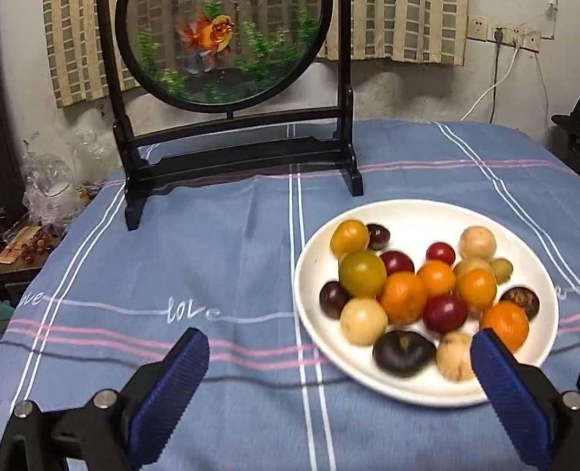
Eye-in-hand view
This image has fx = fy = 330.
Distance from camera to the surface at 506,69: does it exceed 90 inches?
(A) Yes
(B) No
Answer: (B) No
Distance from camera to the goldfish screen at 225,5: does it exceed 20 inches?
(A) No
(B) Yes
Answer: (A) No
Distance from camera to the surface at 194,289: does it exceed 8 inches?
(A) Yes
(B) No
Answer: (A) Yes
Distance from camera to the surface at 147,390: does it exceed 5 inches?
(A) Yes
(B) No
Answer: (B) No
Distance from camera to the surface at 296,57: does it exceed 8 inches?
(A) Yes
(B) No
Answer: (A) Yes
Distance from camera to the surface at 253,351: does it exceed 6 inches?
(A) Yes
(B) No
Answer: (A) Yes
